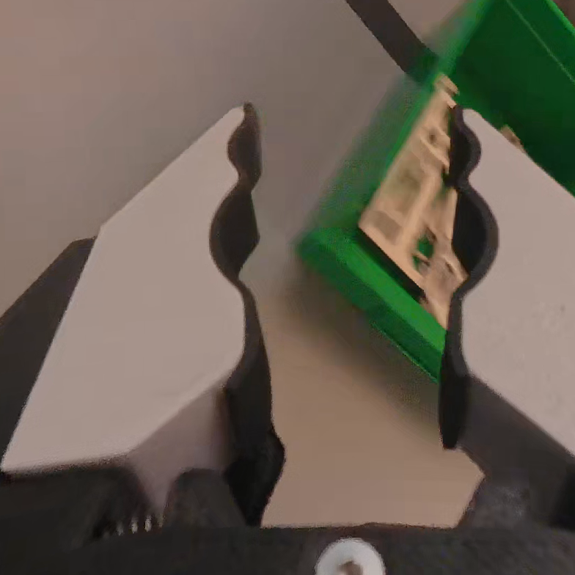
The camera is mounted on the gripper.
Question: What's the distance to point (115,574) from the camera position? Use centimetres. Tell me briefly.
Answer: Measured from the camera, point (115,574) is 5.7 centimetres away.

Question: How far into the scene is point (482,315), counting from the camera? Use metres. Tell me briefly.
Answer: In this image, the depth of point (482,315) is roughly 0.079 metres.

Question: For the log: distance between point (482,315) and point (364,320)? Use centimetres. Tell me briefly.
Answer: As the crow flies, point (482,315) to point (364,320) is 31.0 centimetres.

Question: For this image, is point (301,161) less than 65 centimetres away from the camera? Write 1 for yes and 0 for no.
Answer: 1

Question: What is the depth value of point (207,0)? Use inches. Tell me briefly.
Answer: The range from the camera to point (207,0) is 14.5 inches.

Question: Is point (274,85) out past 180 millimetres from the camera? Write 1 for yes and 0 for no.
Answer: 1

